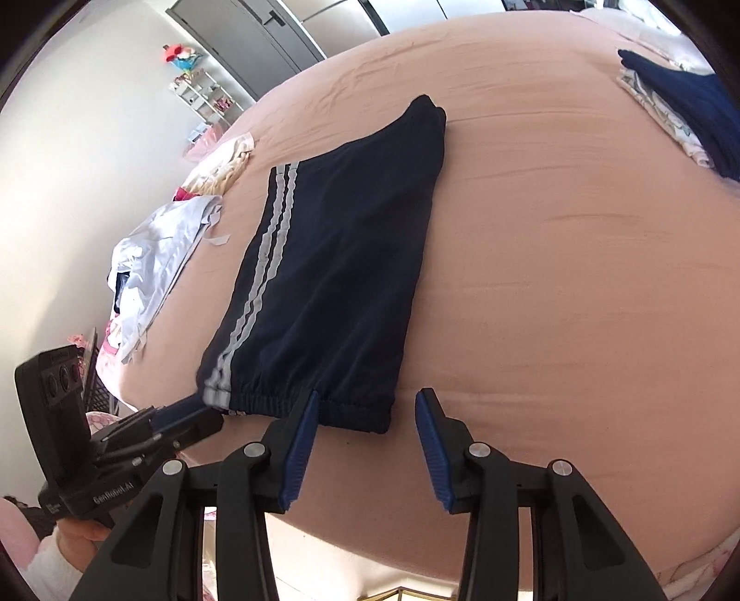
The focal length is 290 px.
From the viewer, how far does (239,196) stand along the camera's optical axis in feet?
1.27

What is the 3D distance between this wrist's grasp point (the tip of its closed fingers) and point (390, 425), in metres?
0.02

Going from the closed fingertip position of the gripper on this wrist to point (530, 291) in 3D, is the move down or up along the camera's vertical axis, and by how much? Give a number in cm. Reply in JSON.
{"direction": "up", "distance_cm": 5.1}

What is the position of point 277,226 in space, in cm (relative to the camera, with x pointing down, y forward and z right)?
(-9.0, 25.7, -8.9)

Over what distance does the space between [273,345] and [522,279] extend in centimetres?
16.1

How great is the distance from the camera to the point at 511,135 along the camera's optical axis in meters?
0.18

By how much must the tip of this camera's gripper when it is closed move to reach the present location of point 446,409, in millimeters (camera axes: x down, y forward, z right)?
(7, 1, 36)

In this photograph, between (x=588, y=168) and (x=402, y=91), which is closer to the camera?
(x=588, y=168)

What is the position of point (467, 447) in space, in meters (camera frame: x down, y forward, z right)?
(0.039, 0.077, 0.030)

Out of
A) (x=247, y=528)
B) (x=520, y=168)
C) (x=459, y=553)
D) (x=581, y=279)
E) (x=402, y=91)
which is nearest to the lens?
(x=247, y=528)

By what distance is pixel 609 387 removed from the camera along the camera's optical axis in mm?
94

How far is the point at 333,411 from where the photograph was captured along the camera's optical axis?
143mm

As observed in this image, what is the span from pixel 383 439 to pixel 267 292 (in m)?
0.15

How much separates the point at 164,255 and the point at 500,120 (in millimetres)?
529

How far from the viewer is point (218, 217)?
38.6 cm

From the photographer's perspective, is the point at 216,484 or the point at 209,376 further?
the point at 209,376

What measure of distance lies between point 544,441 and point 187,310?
14.81 inches

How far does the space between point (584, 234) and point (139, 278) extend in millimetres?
616

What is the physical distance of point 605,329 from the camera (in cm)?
10.5

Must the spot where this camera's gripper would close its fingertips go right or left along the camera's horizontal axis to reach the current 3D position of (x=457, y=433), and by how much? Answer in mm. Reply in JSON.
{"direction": "right", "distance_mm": 28}

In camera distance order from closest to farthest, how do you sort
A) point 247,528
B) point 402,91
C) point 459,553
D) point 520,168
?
point 247,528
point 459,553
point 520,168
point 402,91

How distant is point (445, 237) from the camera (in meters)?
0.17

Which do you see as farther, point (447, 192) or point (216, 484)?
point (447, 192)

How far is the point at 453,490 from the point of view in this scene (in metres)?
0.07

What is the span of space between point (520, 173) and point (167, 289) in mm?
489

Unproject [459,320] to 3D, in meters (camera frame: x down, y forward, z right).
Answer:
(0.000, 0.146, 0.047)

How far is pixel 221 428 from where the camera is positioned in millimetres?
189
